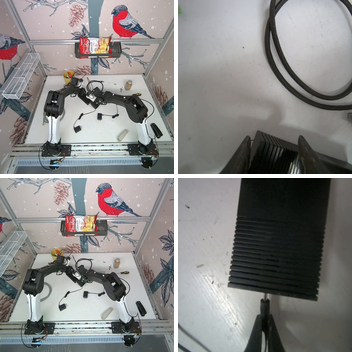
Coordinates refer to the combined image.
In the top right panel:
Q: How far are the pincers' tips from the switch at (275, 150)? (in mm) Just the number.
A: 8
